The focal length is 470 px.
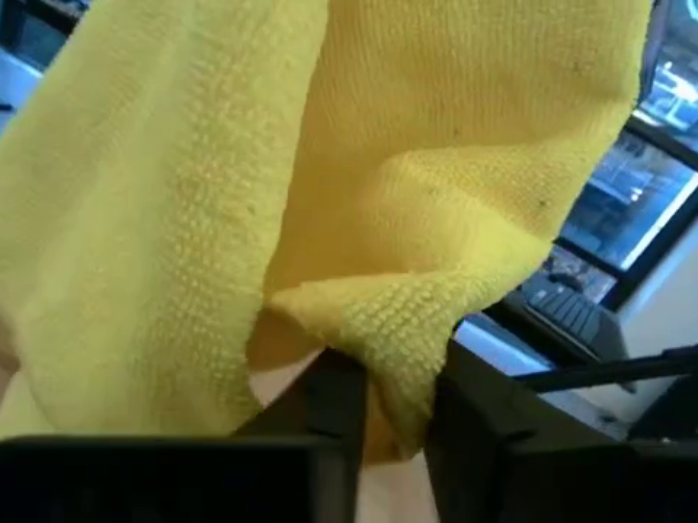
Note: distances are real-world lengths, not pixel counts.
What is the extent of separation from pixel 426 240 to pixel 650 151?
355.2 cm

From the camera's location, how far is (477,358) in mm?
83

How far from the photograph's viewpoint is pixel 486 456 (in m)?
0.064

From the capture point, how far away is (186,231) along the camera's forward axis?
86 millimetres

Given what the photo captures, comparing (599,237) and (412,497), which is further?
(599,237)

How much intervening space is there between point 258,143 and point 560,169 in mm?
67

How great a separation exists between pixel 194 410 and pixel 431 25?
0.095 metres

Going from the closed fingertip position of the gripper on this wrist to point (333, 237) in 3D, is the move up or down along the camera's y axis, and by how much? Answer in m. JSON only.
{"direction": "up", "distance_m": 0.026}

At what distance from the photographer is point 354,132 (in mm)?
110

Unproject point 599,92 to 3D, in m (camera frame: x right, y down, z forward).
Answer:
(0.056, -0.038, 0.105)

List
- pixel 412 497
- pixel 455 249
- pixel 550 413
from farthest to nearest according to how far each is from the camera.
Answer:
pixel 412 497 → pixel 455 249 → pixel 550 413

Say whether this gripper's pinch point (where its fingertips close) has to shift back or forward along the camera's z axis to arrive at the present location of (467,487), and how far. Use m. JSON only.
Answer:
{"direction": "back", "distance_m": 0.038}

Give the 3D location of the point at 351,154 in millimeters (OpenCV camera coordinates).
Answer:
(0, -25, 112)

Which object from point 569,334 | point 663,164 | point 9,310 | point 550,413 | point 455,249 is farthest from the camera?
point 663,164

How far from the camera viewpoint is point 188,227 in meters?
0.086

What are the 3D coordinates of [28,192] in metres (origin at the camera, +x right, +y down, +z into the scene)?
(-0.083, -0.018, 0.121)

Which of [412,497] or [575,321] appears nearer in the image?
[412,497]

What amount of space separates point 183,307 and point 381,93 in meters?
0.064

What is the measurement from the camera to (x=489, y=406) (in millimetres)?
66

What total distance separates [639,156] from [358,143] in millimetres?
3547

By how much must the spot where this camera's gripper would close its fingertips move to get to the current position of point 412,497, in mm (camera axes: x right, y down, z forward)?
(48, 195, 316)

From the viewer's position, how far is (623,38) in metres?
0.101

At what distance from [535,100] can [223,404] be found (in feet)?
0.309

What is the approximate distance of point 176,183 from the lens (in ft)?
0.281

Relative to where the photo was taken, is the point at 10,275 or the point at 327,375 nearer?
the point at 327,375

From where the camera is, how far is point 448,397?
77mm

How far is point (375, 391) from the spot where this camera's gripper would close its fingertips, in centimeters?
2.5
